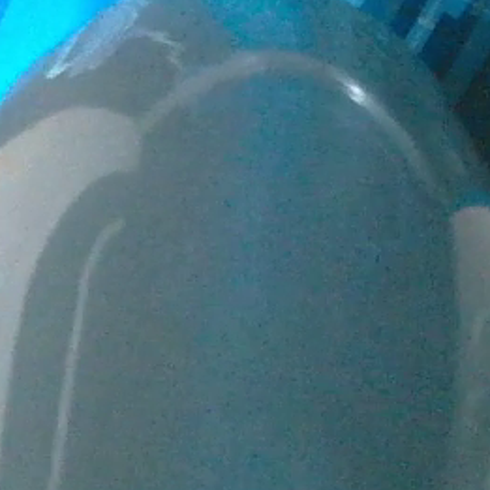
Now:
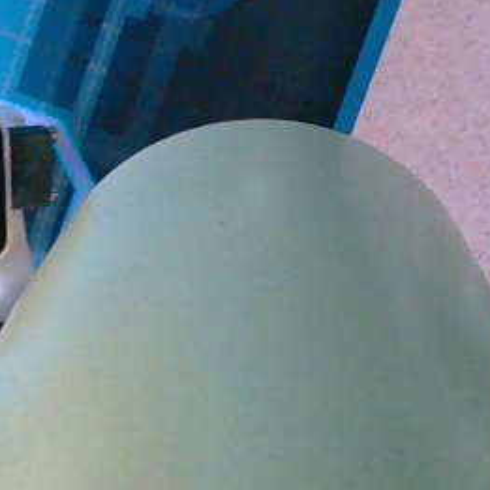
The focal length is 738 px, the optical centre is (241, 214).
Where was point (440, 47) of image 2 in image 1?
out of view
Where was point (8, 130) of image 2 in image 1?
moved
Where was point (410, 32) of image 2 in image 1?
out of view
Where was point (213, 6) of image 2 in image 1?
out of view
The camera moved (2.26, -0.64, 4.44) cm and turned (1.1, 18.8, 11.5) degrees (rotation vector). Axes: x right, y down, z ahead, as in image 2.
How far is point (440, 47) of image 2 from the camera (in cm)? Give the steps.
Match in image 1: out of view, so can't triangulate
Estimated depth ≈ 59.0 cm
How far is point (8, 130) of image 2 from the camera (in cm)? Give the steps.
Match in image 1: it moved, so can't triangulate
Estimated depth ≈ 19.1 cm
